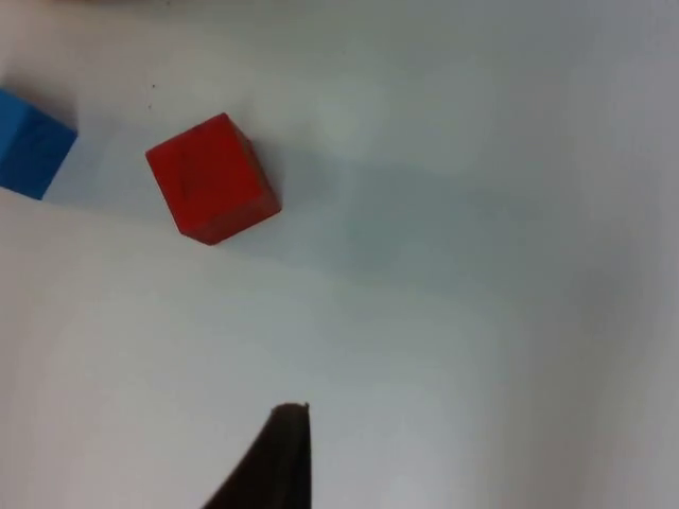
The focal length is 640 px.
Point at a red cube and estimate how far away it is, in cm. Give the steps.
Pixel: (210, 177)
Opposite edges: (187, 130), (238, 232)
Size in pixels = sqrt((238 - 187)^2 + (232 - 130)^2) = 114 px
True size: about 6.4 cm
Depth = focal length * true size / size in pixels = 640 * 6.4 / 114 = 35.9 cm
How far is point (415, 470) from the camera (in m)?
0.35
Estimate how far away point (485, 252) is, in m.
0.36
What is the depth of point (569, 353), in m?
0.35
